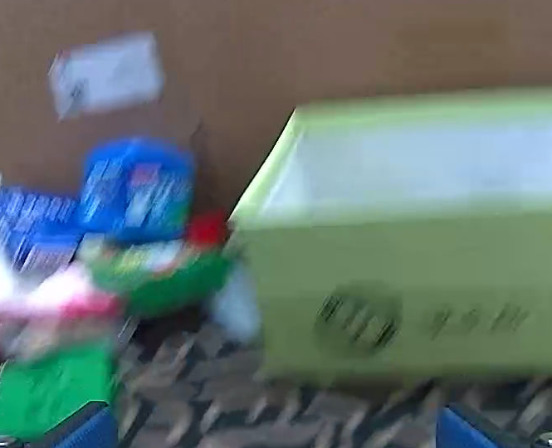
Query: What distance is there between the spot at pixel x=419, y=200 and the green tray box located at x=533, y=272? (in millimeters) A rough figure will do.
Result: Around 159 millimetres.
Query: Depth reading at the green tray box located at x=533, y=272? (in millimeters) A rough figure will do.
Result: Around 237 millimetres.
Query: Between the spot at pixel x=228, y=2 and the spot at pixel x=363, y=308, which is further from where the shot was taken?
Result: The spot at pixel x=228, y=2.
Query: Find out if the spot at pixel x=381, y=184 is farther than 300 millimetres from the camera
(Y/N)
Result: Y.
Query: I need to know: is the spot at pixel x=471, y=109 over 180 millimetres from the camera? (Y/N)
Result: Y.
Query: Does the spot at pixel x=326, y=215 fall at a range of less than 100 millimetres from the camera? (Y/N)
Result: N.
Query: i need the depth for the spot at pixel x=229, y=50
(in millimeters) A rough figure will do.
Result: Around 392 millimetres.
